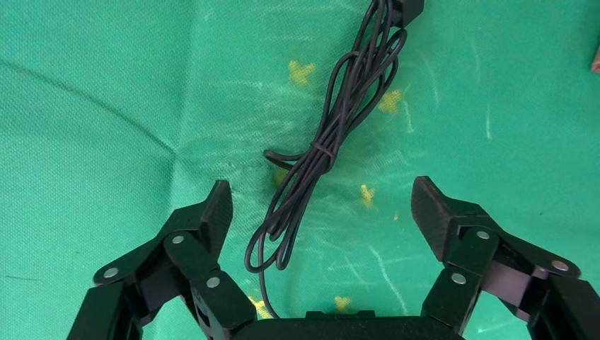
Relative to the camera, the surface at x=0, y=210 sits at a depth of 16.2 cm.
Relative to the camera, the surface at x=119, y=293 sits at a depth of 8.2 cm.
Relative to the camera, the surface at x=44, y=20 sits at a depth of 14.3 cm.
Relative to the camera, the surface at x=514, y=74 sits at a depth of 19.2 cm.
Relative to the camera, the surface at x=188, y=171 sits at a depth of 17.5 cm.
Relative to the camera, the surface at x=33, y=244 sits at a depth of 16.9 cm.
